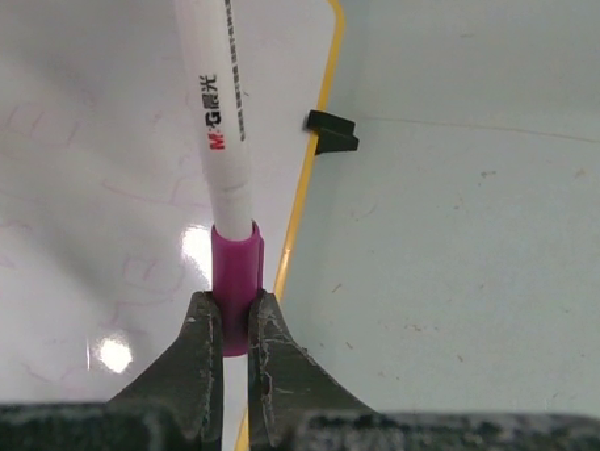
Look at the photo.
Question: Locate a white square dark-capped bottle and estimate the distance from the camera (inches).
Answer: Not in view

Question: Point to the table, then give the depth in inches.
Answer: (540, 289), 11.8 in

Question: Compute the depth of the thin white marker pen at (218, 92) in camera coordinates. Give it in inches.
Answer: 4.0

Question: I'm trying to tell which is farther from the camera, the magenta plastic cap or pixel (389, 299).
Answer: pixel (389, 299)

